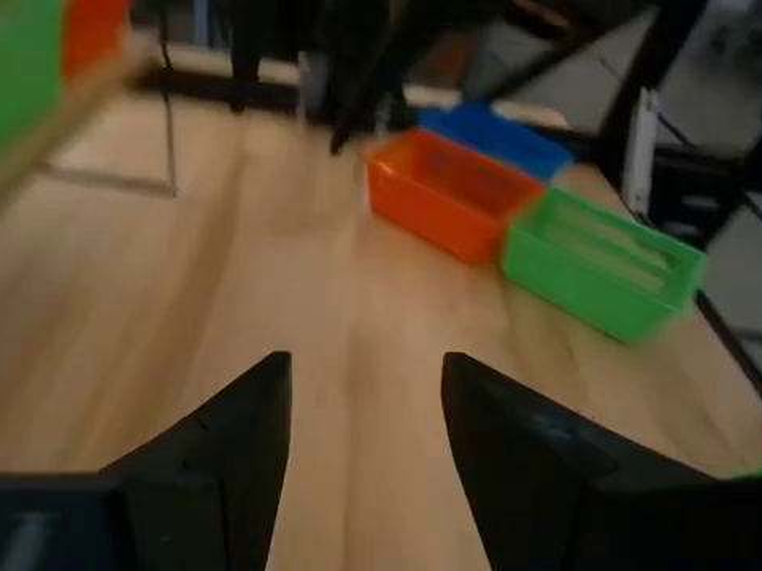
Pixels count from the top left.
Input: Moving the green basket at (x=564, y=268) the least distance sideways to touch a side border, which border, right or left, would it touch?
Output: right
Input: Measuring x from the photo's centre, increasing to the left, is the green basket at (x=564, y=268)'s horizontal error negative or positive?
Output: negative
